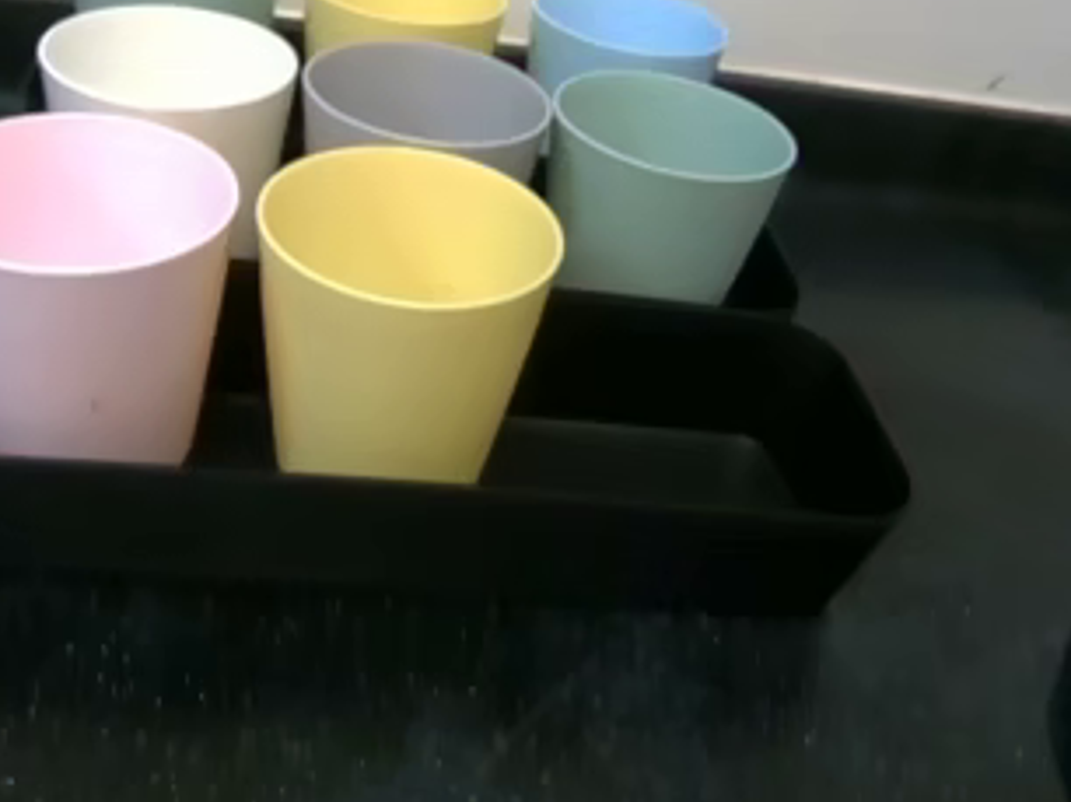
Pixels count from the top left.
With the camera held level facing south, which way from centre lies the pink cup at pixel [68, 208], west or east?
east
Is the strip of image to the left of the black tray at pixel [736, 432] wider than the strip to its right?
yes
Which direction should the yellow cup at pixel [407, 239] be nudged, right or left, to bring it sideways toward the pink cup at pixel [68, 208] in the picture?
left
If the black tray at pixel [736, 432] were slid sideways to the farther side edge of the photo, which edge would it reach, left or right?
left
